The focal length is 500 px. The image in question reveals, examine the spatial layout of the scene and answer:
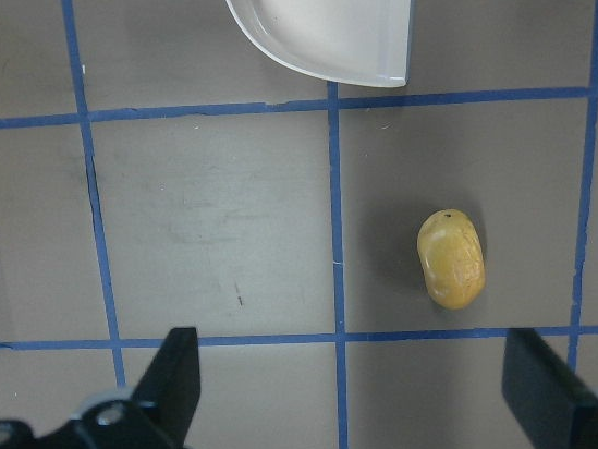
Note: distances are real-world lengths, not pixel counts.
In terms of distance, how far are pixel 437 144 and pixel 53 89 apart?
36.6 centimetres

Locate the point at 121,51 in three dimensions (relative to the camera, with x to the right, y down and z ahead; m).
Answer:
(-0.166, -0.161, 0.473)

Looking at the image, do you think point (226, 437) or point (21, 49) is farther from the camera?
point (226, 437)

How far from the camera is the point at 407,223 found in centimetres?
49.1

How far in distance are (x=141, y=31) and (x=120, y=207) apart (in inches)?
6.59

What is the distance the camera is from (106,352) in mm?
521

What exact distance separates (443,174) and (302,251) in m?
0.156

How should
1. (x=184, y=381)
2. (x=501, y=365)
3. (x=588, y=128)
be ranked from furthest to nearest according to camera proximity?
(x=501, y=365) > (x=588, y=128) > (x=184, y=381)

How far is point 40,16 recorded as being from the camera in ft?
1.541

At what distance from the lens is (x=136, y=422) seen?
0.320 feet

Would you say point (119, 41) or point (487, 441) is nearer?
point (119, 41)

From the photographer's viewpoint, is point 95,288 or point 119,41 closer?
point 119,41

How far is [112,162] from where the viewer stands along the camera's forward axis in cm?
48.9

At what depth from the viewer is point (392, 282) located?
50.1 centimetres

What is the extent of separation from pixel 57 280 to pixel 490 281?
0.433 metres

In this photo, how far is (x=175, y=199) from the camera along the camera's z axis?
0.495m

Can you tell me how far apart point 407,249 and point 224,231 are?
0.595ft

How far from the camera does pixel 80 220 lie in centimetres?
49.9

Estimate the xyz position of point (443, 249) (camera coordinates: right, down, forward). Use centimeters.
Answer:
(12.9, 2.2, 44.7)

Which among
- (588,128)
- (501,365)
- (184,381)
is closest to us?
(184,381)

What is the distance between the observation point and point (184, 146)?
48.6cm

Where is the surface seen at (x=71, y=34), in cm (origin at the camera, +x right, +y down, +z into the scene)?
(-21.2, -17.7, 47.2)

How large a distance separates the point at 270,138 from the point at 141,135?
124 mm
